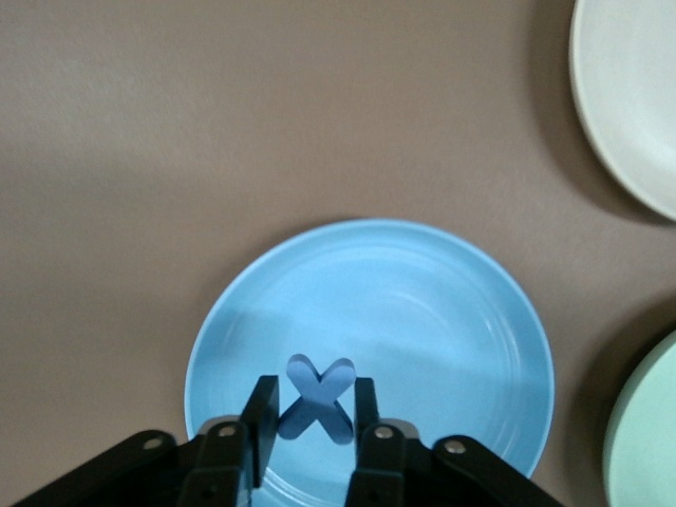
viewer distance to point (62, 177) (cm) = 21.8
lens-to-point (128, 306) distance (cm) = 22.8
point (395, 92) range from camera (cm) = 22.0
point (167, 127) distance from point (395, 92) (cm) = 12.4
